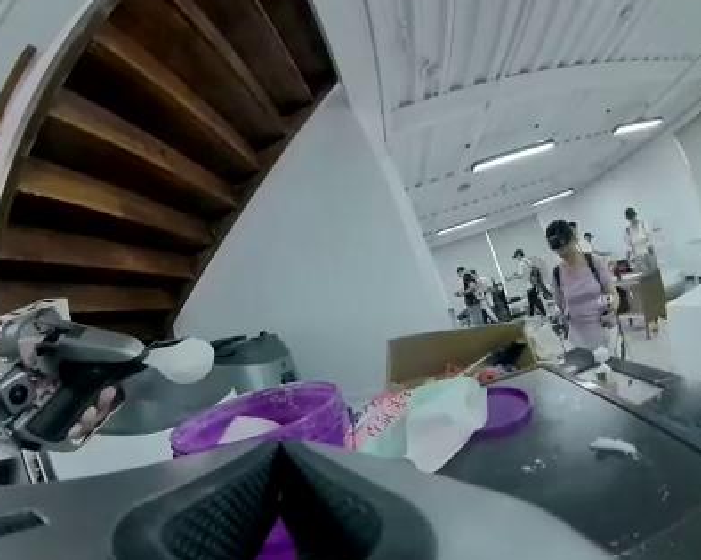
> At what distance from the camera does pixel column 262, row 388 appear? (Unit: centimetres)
102.0 centimetres
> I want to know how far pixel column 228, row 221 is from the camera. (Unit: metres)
1.622 metres
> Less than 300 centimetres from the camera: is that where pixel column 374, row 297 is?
yes
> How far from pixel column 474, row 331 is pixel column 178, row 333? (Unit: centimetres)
179.6 centimetres
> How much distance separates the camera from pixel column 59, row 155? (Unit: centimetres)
60.4 centimetres
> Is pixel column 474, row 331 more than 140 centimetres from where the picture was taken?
no
